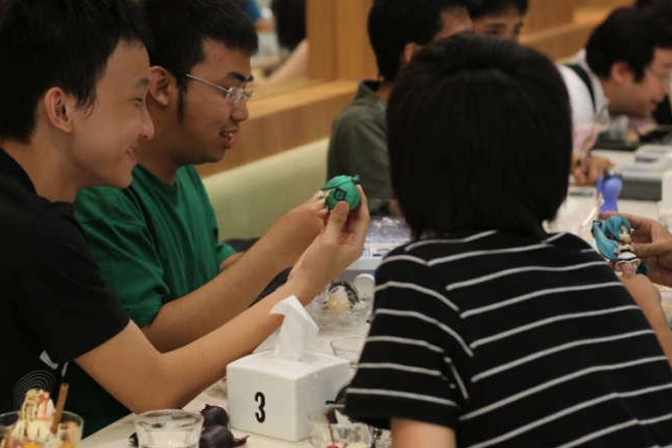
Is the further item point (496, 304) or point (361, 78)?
point (361, 78)

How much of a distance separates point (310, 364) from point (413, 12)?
182 cm

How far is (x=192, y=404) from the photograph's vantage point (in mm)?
1962

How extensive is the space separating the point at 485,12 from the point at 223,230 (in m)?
1.52

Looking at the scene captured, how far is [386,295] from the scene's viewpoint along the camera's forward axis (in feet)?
4.29

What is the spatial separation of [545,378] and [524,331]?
60 millimetres

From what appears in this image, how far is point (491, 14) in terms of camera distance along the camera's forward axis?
173 inches

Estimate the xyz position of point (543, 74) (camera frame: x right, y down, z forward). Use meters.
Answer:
(0.25, -0.18, 1.36)

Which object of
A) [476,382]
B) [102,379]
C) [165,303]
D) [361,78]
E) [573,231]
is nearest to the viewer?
[476,382]

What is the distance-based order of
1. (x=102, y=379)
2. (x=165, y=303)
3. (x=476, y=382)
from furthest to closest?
(x=165, y=303), (x=102, y=379), (x=476, y=382)

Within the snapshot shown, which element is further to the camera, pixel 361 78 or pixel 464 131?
pixel 361 78

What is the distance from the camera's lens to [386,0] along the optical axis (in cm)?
347

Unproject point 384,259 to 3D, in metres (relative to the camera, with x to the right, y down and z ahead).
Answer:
(0.06, 0.04, 1.35)

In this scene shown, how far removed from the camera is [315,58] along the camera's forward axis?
480 centimetres

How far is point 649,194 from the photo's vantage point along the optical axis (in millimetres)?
3683

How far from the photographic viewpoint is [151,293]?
221 centimetres

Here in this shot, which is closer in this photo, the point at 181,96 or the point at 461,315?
the point at 461,315

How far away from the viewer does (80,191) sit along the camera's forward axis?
218cm

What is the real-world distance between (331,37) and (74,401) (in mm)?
2963

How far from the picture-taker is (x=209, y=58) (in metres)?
2.50

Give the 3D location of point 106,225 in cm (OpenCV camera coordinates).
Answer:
(-45, 0, 217)

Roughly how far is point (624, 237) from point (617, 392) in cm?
87

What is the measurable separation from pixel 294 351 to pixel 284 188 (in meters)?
2.13
